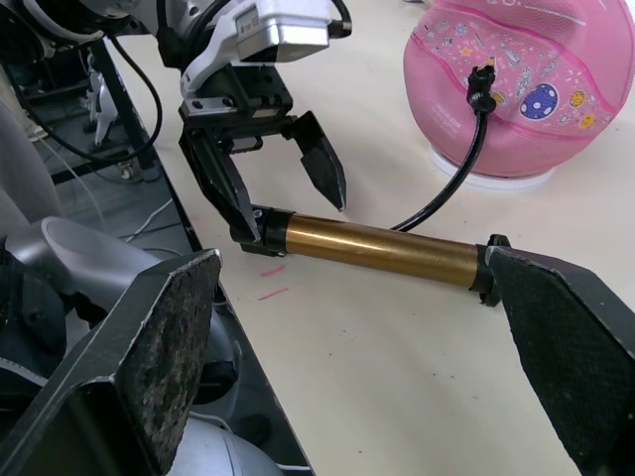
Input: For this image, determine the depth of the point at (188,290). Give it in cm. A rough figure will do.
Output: The depth is 8 centimeters.
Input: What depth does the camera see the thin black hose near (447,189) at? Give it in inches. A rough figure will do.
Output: Around 11 inches.
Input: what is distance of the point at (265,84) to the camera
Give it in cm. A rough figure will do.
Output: Estimated at 24 centimeters.
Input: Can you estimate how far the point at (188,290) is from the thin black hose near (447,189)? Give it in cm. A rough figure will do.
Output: 23 centimeters or so.
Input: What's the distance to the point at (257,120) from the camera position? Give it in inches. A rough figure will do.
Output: It's roughly 10 inches from the lens.
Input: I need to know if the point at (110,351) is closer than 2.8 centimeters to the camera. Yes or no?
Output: no
